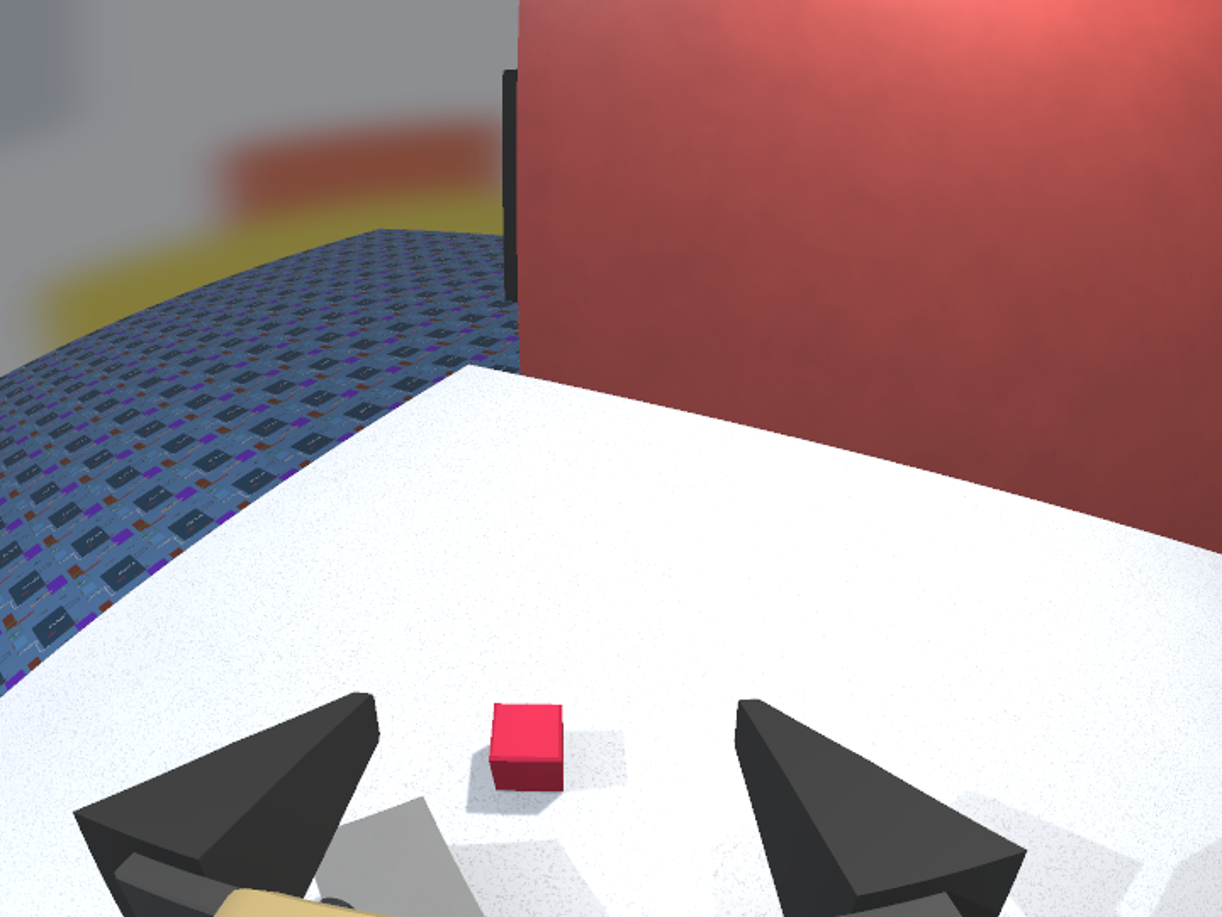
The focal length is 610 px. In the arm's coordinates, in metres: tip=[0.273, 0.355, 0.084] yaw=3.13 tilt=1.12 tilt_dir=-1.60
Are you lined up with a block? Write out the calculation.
Block: pixel (526, 748)
Spot straight below the gripper: (563, 875)
Offset right in the picture ≈ -0.013 m
Offset up in the picture ≈ 0.038 m
Picture right, in the arm's axes = (cos(yaw), sin(yaw)) = (cos(3.13), sin(3.13)) = (-1.000, 0.012)
Picture up, in the arm's axes = (-sin(yaw), cos(yaw)) = (-0.012, -1.000)
Move = offset right * picture right + offset up * picture up = -0.013 * (-1.000, 0.012) + 0.038 * (-0.012, -1.000) = (0.013, -0.038) m
Goal = tip + move = (0.273, 0.355) + (0.013, -0.038) = (0.286, 0.317) m
Length of the move = sqrt(0.013^2 + (-0.038)^2) = 0.040 m
Lined up (within 0.02 m)? 0.040 >= 0.02, so no
